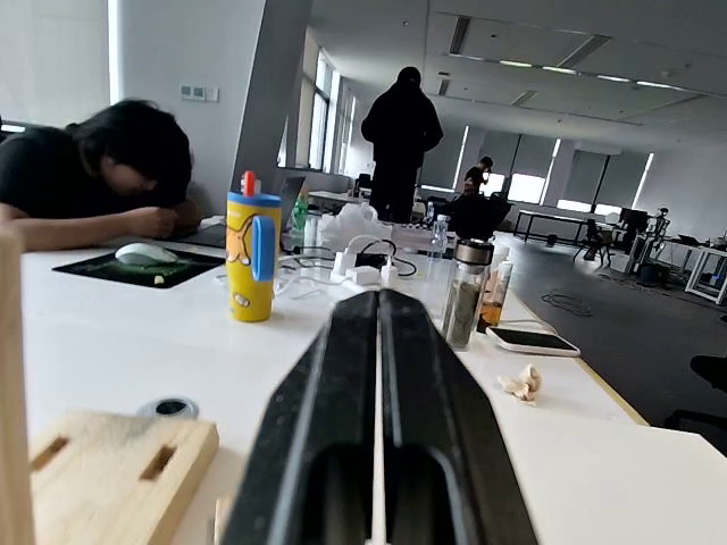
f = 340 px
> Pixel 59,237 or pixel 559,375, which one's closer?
pixel 559,375
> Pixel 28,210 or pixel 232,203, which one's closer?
pixel 232,203
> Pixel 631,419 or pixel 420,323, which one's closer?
pixel 420,323
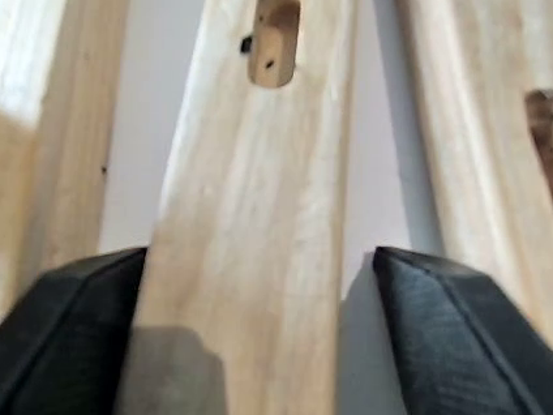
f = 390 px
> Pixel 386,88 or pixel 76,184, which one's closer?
pixel 76,184
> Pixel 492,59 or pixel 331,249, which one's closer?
pixel 331,249
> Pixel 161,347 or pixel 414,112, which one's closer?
pixel 161,347
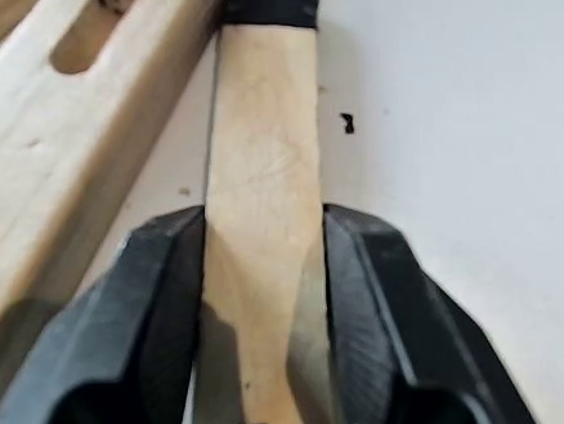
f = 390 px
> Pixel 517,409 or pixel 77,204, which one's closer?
pixel 517,409
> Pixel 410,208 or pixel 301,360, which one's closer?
pixel 301,360
